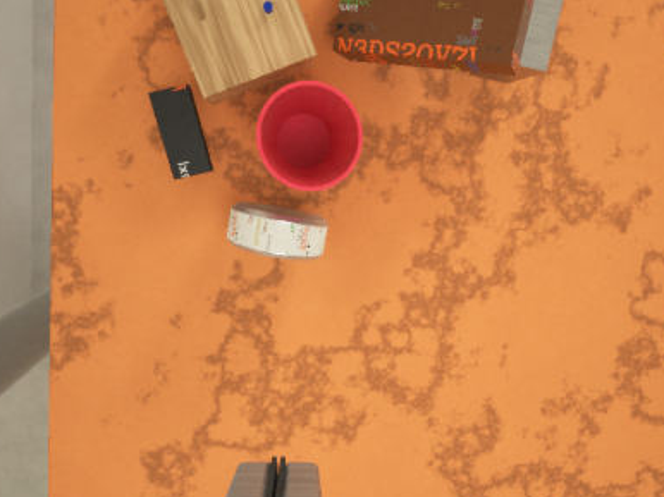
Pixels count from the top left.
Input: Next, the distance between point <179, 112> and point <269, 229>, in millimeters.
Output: around 138 mm
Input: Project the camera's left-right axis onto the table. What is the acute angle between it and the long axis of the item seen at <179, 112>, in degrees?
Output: around 77°
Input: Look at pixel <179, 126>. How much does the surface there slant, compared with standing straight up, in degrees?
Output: around 90°
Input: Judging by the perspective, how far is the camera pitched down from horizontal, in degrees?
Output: around 79°
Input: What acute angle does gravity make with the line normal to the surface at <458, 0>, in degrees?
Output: around 33°
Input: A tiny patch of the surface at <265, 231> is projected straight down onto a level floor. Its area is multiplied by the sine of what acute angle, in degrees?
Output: around 76°
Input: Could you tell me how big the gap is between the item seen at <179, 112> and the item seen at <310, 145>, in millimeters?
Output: around 57 mm
